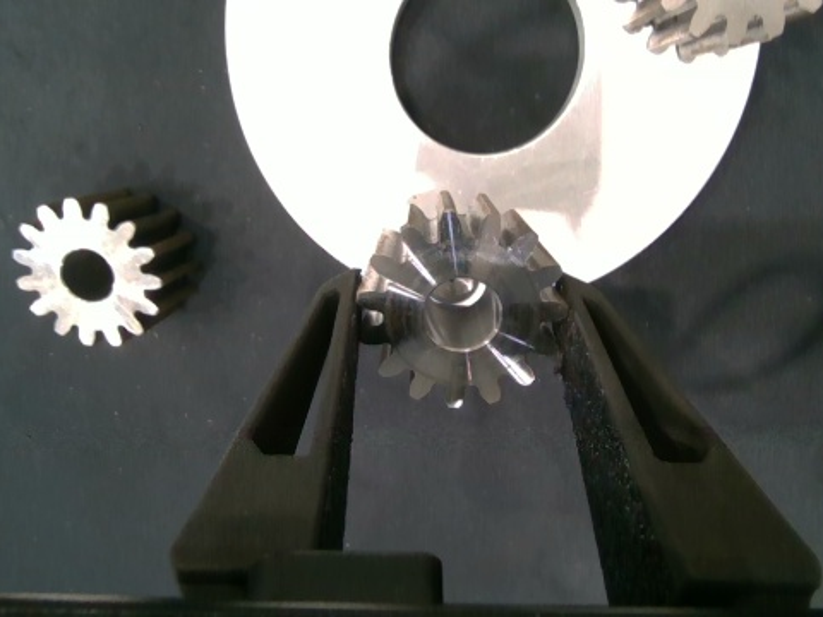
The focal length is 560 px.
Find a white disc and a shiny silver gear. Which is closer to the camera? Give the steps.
White disc: at (602, 180), depth: about 15.3 cm
Shiny silver gear: at (456, 293), depth: about 11.4 cm
Comparison: 11.4 < 15.3
Closer: shiny silver gear
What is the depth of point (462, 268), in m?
0.107
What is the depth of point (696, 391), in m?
0.179
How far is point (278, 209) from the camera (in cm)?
16.6
